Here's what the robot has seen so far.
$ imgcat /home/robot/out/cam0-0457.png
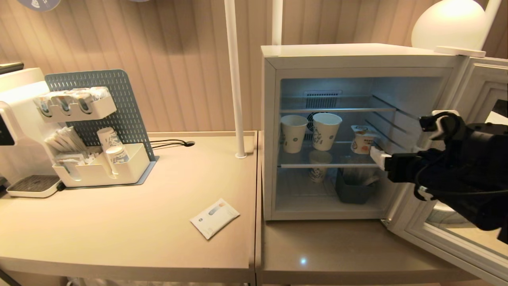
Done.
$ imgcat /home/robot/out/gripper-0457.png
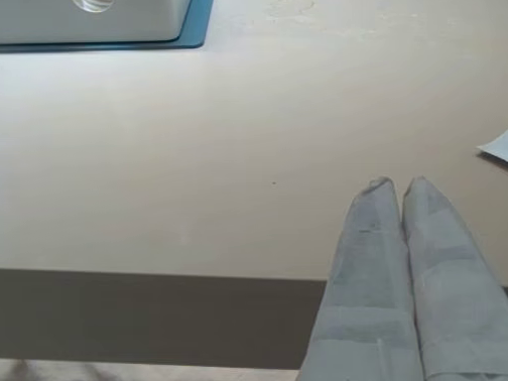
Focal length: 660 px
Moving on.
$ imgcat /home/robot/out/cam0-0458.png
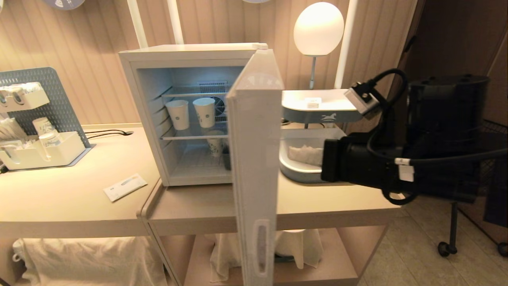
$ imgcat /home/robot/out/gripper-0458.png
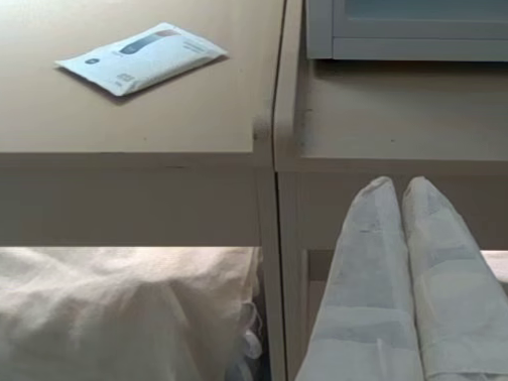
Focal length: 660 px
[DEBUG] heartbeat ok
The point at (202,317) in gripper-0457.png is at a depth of 430 millimeters.
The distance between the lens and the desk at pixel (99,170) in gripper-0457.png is 502 millimeters.
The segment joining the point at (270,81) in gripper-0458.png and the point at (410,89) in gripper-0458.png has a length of 129 millimeters.
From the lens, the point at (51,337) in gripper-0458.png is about 829 millimeters away.
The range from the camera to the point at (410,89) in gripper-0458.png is 582 millimeters.
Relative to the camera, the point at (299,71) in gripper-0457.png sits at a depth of 601 millimeters.
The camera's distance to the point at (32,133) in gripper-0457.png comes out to 546 millimeters.
